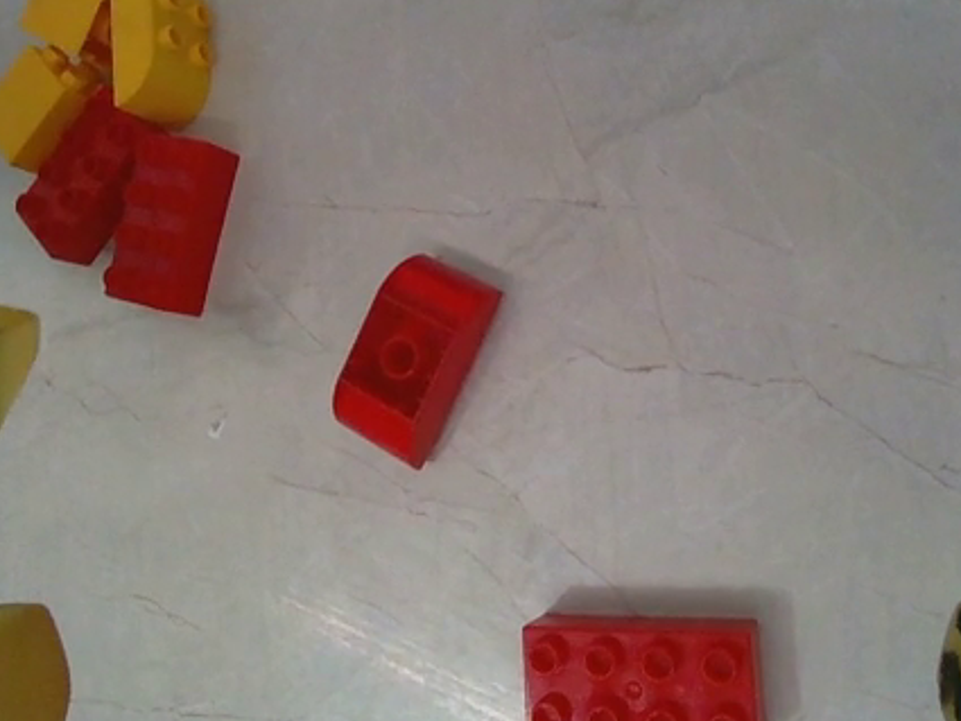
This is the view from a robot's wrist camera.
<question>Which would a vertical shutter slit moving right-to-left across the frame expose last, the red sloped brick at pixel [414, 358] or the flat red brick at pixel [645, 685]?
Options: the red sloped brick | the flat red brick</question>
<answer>the red sloped brick</answer>
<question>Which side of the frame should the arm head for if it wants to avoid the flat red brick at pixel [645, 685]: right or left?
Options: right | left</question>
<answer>left</answer>
